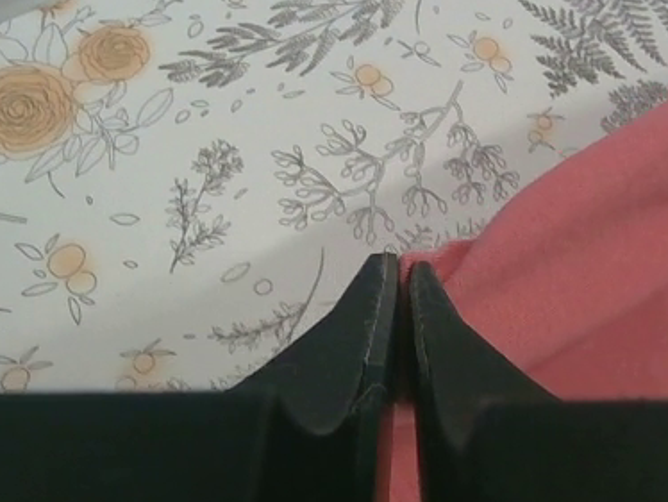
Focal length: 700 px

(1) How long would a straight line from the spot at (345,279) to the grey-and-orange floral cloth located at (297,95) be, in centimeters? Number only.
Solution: 8.1
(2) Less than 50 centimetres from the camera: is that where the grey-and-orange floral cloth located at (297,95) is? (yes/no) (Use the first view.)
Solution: Yes.
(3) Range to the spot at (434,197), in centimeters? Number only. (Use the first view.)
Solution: 28.2
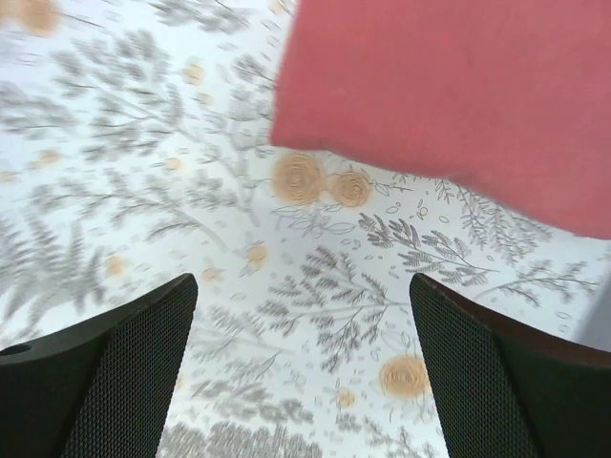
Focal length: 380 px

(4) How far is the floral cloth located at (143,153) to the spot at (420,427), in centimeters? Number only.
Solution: 31.6
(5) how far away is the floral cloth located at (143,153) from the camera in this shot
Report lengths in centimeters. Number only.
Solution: 28.2
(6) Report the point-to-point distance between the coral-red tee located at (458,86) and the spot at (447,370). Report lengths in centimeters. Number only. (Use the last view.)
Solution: 22.1
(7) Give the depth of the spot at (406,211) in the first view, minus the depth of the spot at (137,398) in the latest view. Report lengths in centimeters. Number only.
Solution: 18.1
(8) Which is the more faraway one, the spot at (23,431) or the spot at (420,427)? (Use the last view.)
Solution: spot at (420,427)
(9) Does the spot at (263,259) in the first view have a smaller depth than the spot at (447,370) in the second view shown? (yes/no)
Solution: No.
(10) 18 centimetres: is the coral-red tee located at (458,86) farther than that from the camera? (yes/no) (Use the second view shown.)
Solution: Yes.
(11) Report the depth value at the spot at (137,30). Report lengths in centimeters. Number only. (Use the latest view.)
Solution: 26.6
